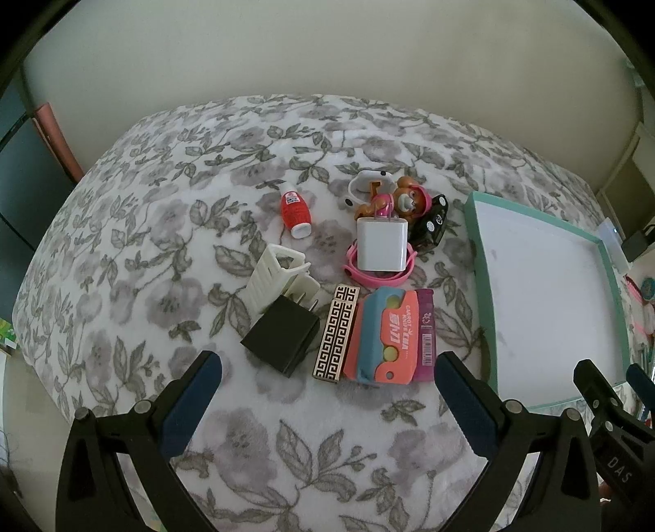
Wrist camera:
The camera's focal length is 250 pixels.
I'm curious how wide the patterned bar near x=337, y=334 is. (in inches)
Width-wise, the patterned bar near x=337, y=334 comes in at 0.8 in.
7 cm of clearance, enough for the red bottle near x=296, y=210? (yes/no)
Yes.
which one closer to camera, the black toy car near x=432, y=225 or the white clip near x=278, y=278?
Depth-wise, of the black toy car near x=432, y=225 and the white clip near x=278, y=278, the nearer is the white clip.
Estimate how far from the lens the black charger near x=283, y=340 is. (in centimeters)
Looking through the camera, the black charger near x=283, y=340 is about 17.5 cm away.
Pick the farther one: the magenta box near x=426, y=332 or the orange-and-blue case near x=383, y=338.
Between the orange-and-blue case near x=383, y=338 and the magenta box near x=426, y=332, the one that lies farther from the camera is the magenta box.
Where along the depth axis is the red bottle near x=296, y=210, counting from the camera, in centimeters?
From where the picture was taken, the red bottle near x=296, y=210 is about 24.0 cm away.
